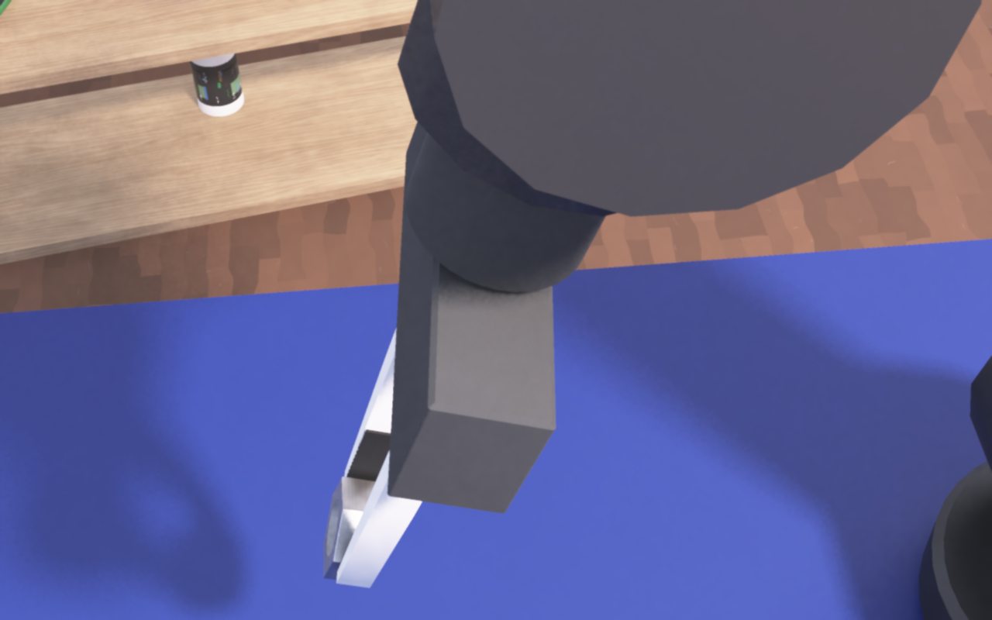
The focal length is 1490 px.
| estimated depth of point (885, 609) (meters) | 0.640 |
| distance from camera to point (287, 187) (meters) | 1.684 |
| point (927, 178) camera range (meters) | 1.709 |
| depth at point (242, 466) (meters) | 0.692 |
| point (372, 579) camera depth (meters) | 0.515 |
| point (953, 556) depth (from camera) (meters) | 0.616 |
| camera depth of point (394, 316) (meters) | 0.753 |
